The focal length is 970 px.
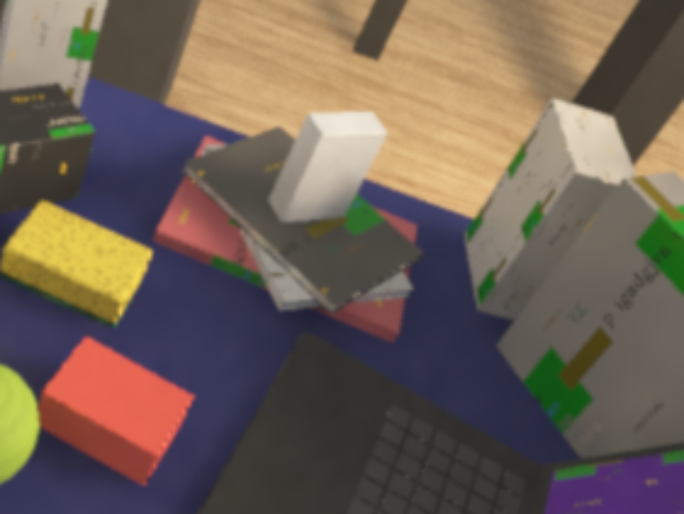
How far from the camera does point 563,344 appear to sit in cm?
80.1

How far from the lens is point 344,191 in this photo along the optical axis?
822 millimetres

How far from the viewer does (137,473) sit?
624 mm

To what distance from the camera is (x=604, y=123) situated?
0.855m

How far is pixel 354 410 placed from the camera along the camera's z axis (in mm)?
730

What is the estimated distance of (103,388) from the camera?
0.626m

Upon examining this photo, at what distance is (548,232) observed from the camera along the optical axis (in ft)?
2.698

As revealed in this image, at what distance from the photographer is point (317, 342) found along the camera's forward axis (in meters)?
0.764
